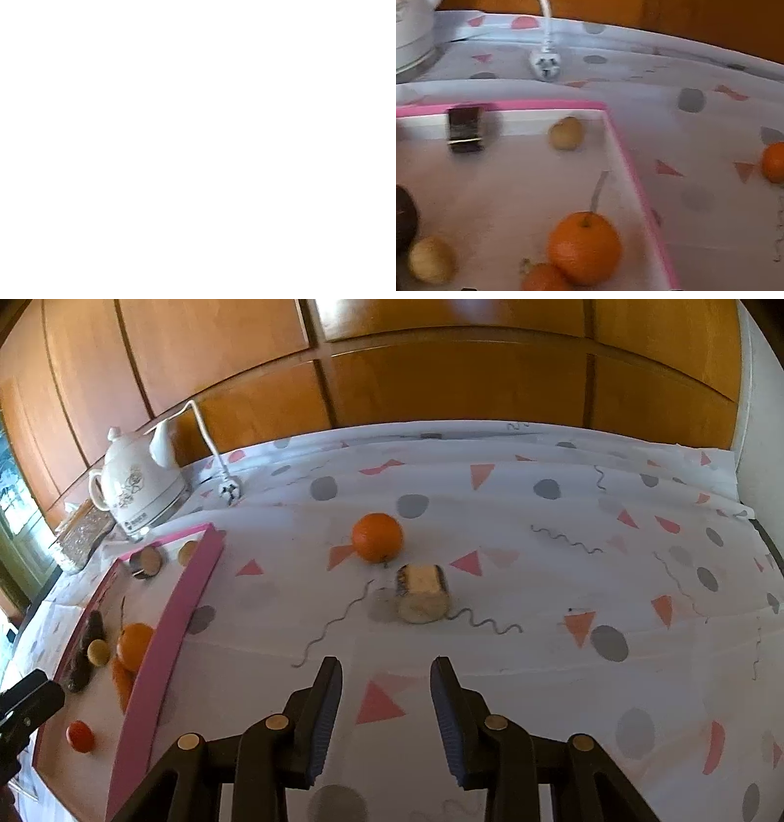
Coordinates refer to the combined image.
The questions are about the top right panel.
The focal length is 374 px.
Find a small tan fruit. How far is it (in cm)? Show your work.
Pixel: (566, 134)
Edges: (548, 133), (585, 133)
Apparent size = 585 - 548 = 37 px
True size ≈ 2.9 cm
Depth = focal length × true size / apparent size = 374 × 2.9 / 37 = 29.3 cm
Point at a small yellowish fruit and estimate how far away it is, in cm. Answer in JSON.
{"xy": [432, 259], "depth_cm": 18.7}
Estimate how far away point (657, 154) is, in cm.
31.1
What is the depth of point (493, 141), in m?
0.30
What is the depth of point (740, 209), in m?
0.28
